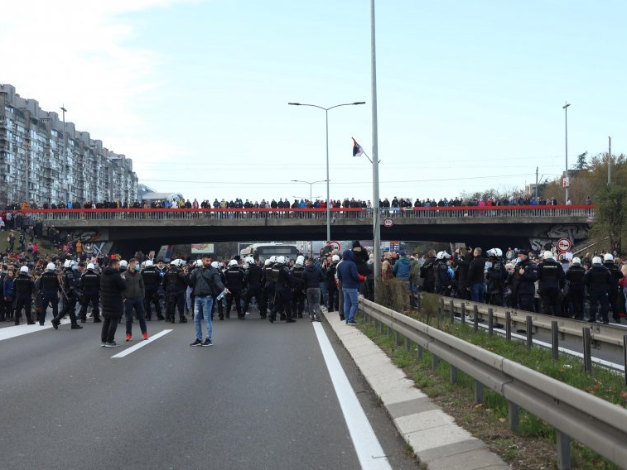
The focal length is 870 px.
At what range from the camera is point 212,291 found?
50.9 feet

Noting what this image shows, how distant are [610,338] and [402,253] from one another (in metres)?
14.1

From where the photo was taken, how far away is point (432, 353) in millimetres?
9631

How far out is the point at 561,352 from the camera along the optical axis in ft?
40.9

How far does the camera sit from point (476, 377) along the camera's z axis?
7084 millimetres

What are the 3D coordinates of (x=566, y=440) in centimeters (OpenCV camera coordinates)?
(149, 121, 512)

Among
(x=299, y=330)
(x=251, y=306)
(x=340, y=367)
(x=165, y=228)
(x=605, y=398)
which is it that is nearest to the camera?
(x=605, y=398)

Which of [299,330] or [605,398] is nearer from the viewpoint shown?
[605,398]

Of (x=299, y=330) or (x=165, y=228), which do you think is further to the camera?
(x=165, y=228)

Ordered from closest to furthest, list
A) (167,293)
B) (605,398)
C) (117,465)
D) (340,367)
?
(117,465)
(605,398)
(340,367)
(167,293)

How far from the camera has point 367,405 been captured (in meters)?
8.72

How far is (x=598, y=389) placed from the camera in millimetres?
8160

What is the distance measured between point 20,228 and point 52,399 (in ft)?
150

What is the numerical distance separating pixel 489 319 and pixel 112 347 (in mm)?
6562

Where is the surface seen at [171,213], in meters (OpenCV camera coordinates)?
(-9.30, -1.43, 56.74)

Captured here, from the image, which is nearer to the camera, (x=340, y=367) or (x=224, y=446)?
(x=224, y=446)

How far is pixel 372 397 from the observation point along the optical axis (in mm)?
9221

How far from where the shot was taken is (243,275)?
25179 millimetres

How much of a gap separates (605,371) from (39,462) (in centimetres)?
627

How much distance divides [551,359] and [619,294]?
12679 mm

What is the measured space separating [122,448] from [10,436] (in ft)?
3.76

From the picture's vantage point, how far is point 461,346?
7650 mm

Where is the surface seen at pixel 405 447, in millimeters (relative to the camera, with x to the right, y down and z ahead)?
(699, 1616, 6624)
